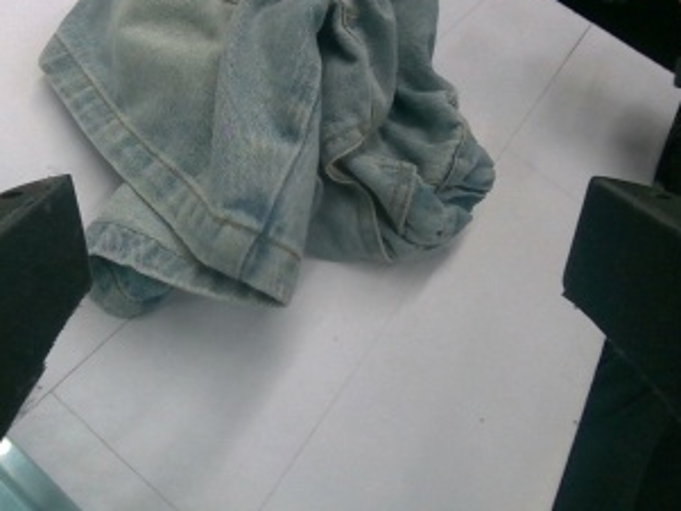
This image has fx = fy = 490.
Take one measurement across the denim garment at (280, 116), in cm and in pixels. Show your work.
Physical span ≈ 16.2 cm
Endpoints: (104, 157), (442, 80)
Span in the image = √((442 - 104)² + (157 - 80)²) = 347 px
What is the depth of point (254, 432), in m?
0.205
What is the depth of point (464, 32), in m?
0.413
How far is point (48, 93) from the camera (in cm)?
26.5
